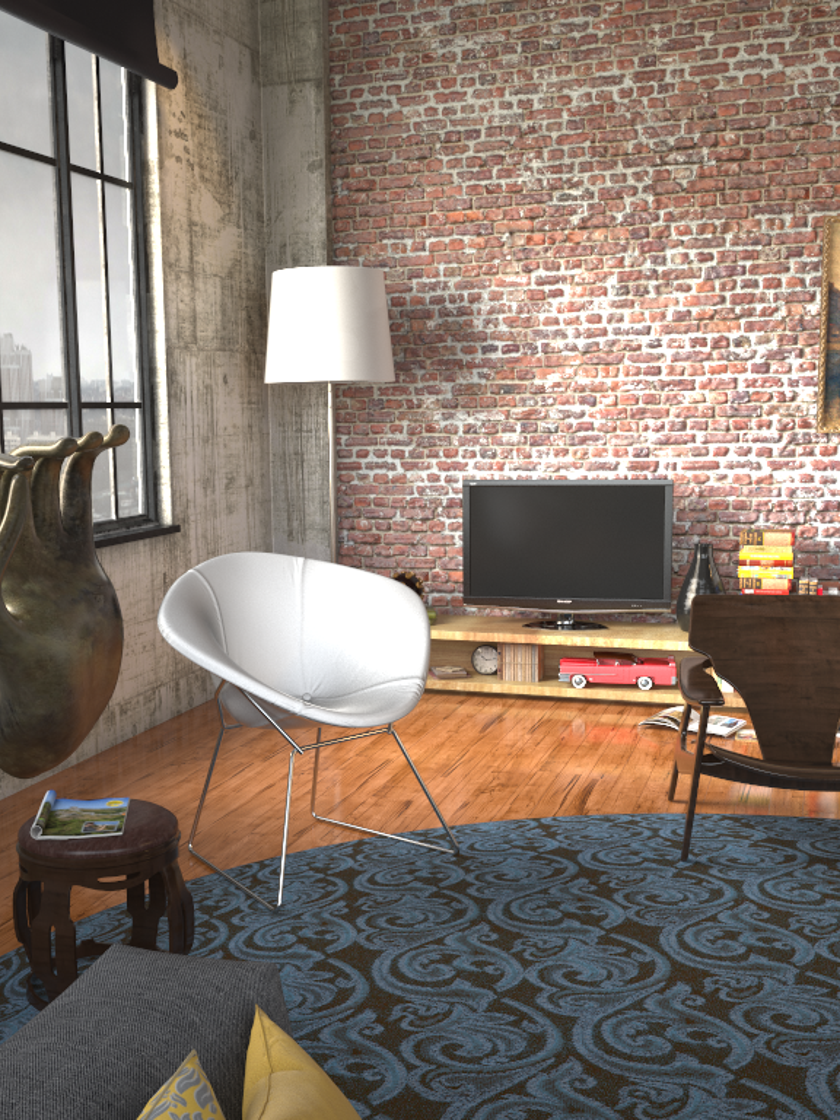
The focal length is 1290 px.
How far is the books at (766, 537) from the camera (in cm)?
656.3
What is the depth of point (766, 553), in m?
6.543
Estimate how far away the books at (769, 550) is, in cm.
656.3
